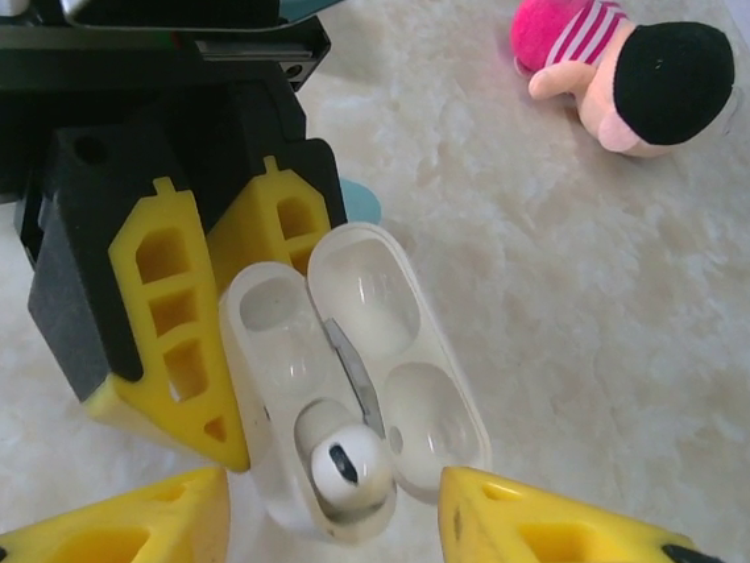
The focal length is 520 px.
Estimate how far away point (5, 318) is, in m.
0.276
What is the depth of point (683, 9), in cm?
56.4
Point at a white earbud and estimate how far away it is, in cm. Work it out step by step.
Location: (351, 464)
Endpoints: (332, 433), (369, 506)
Size in the image = √((369 − 332)² + (506 − 433)²) = 82 px
Actual size ≈ 1.5 cm
Distance from the camera = focal length × actual size ÷ size in the image = 520 × 1.5 ÷ 82 = 9.5 cm
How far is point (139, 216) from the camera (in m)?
0.098
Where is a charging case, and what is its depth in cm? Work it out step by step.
Location: (295, 385)
Endpoints: (286, 266), (394, 507)
Size in the image = √((394 − 286)² + (507 − 266)²) = 264 px
Actual size ≈ 5.4 cm
Distance from the camera = focal length × actual size ÷ size in the image = 520 × 5.4 ÷ 264 = 10.6 cm
